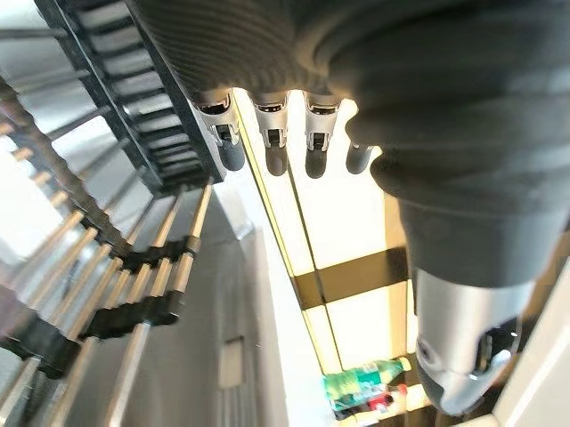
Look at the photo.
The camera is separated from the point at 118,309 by 185 mm.
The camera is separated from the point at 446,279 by 67 mm.
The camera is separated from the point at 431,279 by 70 mm.
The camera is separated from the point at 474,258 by 60 mm.
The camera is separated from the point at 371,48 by 54 mm.
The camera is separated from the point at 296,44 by 66 mm.
